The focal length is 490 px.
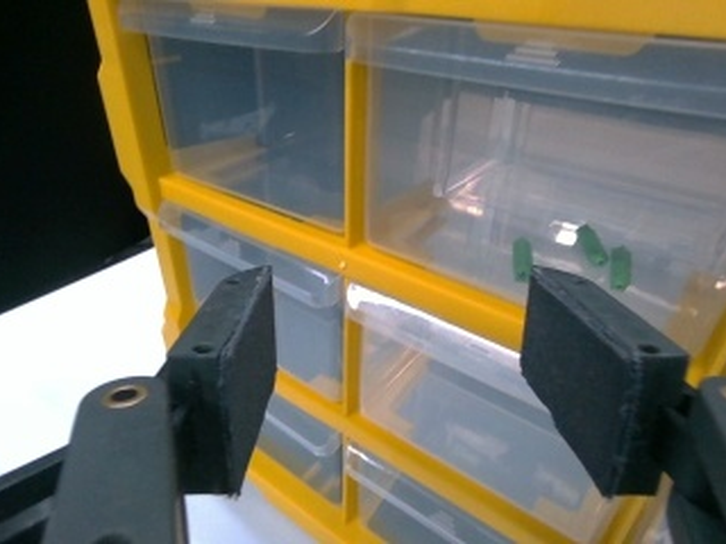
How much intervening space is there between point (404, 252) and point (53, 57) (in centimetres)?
110.0

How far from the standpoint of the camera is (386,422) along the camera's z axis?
8.97 inches

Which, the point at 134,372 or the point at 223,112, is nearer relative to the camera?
the point at 223,112

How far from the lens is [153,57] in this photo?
0.219 m

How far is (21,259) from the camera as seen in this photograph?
1.055 meters

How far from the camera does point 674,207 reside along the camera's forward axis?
0.402 feet

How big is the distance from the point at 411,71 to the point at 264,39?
0.181 ft

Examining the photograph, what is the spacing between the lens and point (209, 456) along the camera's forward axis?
0.073 metres

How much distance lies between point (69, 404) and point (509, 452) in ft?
1.184

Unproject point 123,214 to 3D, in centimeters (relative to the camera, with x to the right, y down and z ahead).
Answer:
(-58.9, -14.2, 120.0)

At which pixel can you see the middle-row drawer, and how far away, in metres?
(479, 397), 0.187 metres

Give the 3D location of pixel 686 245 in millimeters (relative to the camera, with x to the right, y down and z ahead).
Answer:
(81, -7, 124)

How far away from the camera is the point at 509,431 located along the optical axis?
0.608 ft

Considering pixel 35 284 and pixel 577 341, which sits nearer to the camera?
pixel 577 341

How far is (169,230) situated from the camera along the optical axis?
249 millimetres

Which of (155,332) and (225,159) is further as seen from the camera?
(155,332)

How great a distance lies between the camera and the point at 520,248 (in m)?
0.153

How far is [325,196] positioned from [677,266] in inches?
4.67
